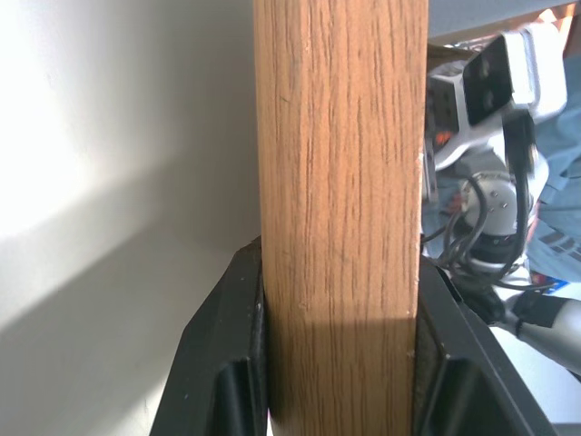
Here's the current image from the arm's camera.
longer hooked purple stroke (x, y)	Longer hooked purple stroke not visible
light-wood rail in frame	Y
